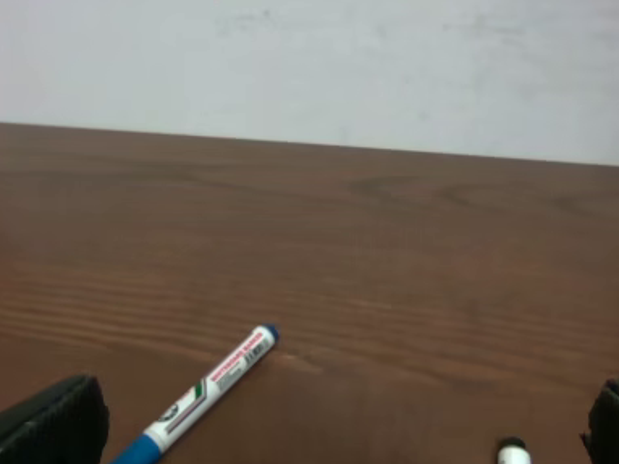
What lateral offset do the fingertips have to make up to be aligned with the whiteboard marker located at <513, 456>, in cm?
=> About 8.4 cm to the right, I think.
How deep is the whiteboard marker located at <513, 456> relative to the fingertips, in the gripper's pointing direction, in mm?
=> Something like 110 mm.
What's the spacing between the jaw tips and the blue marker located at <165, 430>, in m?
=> It measures 0.210 m.
